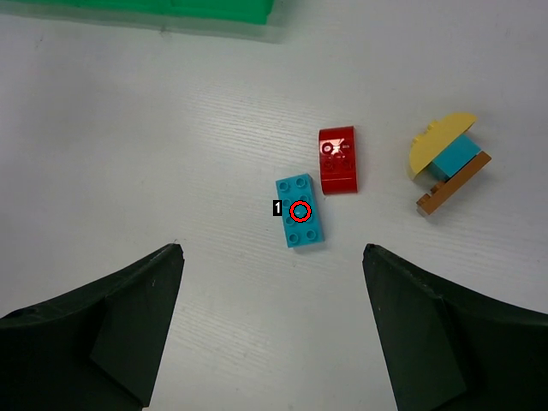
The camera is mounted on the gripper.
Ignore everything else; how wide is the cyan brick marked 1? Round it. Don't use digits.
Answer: three centimetres
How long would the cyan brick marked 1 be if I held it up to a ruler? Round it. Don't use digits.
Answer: six centimetres
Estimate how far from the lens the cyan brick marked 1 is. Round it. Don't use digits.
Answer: thirty centimetres
